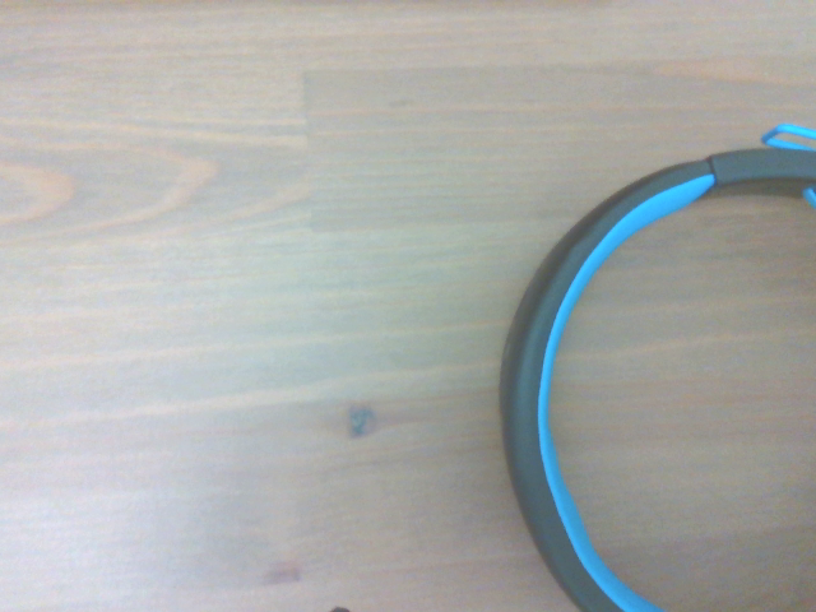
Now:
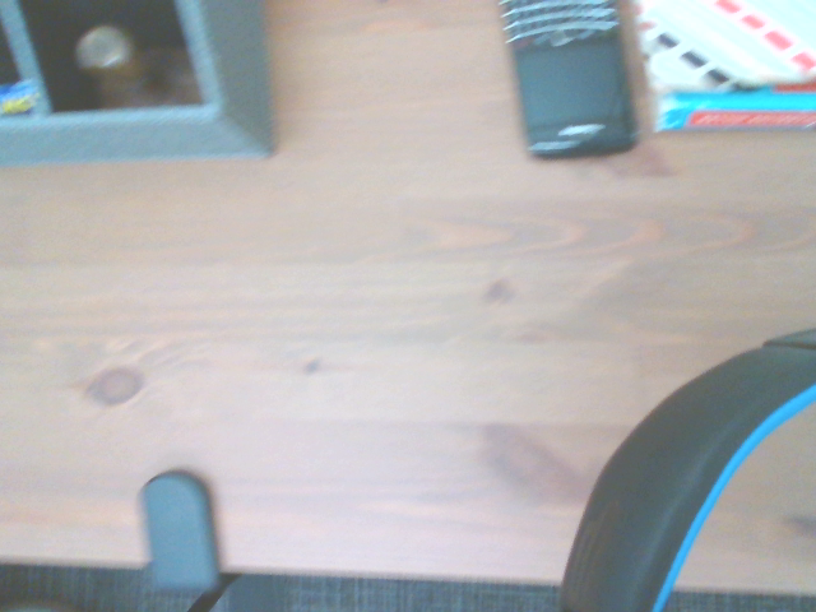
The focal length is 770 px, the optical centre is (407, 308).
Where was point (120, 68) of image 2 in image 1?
out of view
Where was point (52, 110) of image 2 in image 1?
out of view
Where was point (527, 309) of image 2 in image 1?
out of view
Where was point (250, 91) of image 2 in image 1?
out of view
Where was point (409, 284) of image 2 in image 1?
out of view
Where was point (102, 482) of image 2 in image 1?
out of view
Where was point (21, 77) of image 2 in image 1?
out of view
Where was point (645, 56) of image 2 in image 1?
out of view
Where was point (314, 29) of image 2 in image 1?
out of view
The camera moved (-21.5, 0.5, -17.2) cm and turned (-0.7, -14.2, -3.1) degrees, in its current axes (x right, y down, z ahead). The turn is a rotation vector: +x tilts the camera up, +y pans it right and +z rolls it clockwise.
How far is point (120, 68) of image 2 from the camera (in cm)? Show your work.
In image 1: out of view, so can't triangulate
Estimated depth ≈ 42.8 cm
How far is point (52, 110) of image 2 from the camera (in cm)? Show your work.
In image 1: out of view, so can't triangulate
Estimated depth ≈ 39.8 cm
